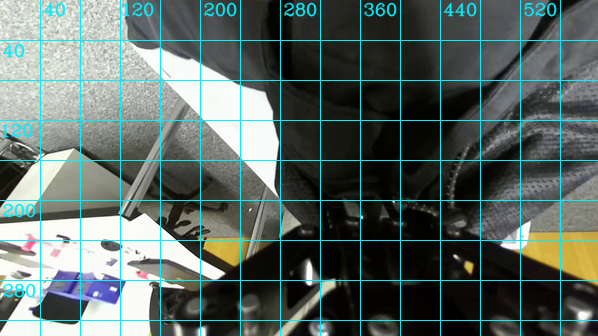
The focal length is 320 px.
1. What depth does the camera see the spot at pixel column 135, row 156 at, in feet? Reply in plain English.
The spot at pixel column 135, row 156 sits about 6.8 feet away.
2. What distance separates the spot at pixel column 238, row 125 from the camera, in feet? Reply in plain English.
Around 1.5 feet.
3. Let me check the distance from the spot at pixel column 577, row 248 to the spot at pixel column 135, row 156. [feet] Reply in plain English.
Looks like 9.0 feet.
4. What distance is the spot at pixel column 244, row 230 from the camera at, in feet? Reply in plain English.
The depth is 9.3 feet.
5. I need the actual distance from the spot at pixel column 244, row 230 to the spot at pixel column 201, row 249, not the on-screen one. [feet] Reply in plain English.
approx 5.5 feet
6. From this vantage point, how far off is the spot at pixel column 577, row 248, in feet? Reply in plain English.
6.1 feet or so.
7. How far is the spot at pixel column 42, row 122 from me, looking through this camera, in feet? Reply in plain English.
Around 6.3 feet.
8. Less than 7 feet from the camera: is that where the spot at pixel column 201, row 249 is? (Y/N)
Y
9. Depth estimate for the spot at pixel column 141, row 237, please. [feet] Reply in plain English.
3.5 feet, roughly.
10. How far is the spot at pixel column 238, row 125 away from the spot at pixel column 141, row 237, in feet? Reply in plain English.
My estimate is 2.5 feet.
